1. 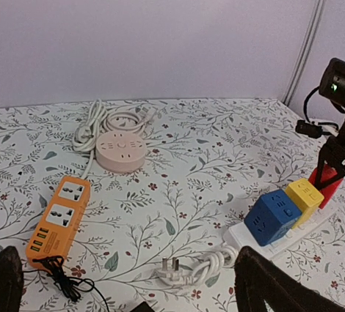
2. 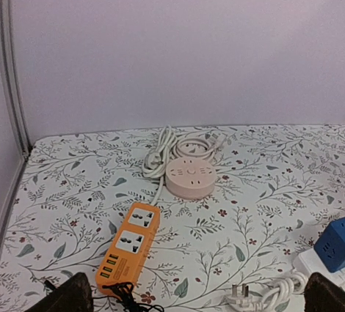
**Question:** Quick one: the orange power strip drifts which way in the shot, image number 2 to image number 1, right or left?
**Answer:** Left

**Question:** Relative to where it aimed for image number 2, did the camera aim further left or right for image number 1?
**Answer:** Right

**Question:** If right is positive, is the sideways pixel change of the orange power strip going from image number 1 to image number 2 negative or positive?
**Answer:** Positive

